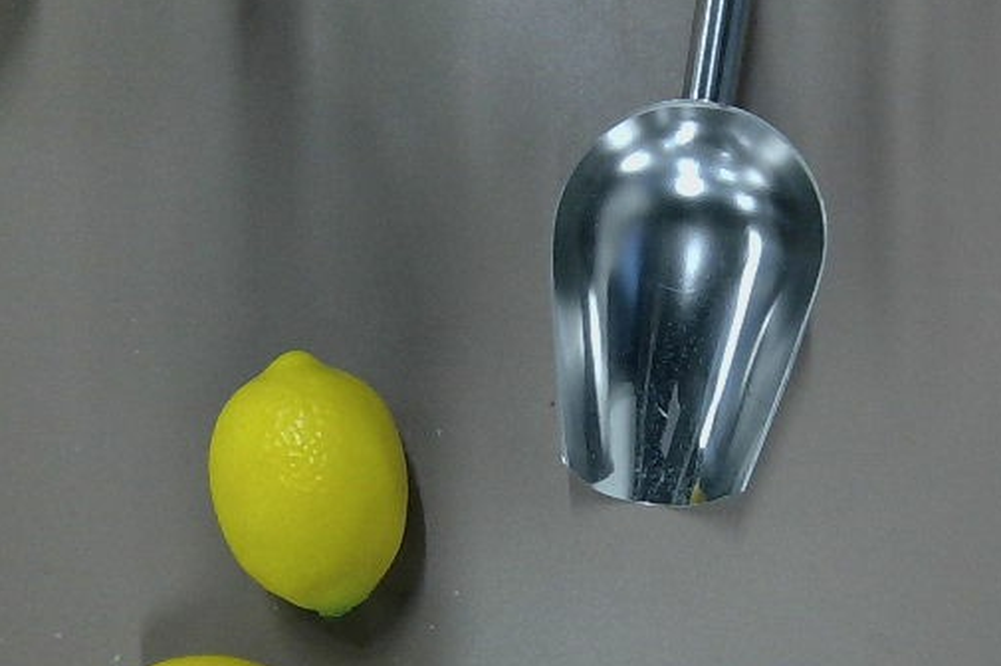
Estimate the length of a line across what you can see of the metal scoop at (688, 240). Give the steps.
Actual size ~ 16.3 cm
Opposite edges: (688, 62), (688, 504)
Size in the image = 504 - 62 = 442 px
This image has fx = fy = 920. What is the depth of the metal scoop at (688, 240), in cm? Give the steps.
Distance from the camera = focal length * actual size / size in the image = 920 * 16.3 / 442 = 33.9 cm
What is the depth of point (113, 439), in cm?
36.1
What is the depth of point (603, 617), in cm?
36.9
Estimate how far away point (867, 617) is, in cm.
37.1
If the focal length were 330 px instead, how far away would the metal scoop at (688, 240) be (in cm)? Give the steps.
Distance from the camera = focal length * actual size / size in the image = 330 * 16.3 / 442 = 12.2 cm
